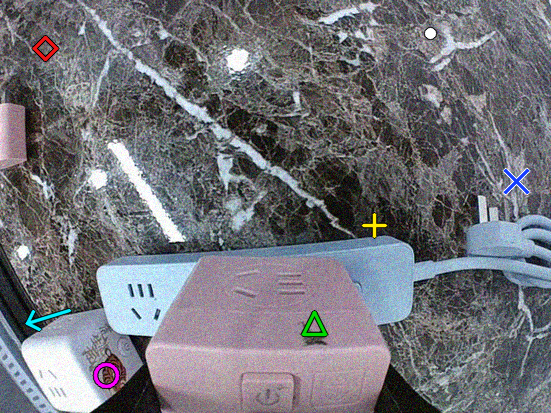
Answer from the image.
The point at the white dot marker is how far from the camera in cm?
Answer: The camera is 14.4 cm from the point at the white dot marker.
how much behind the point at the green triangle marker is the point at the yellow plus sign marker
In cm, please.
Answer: Something like 9.2 cm.
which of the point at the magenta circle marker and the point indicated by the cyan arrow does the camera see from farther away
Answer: The farther one is the point indicated by the cyan arrow.
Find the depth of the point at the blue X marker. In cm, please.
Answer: The camera is 15.0 cm from the point at the blue X marker.
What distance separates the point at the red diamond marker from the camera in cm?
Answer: About 16.1 cm.
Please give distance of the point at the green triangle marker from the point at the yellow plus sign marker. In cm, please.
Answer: roughly 10.6 cm
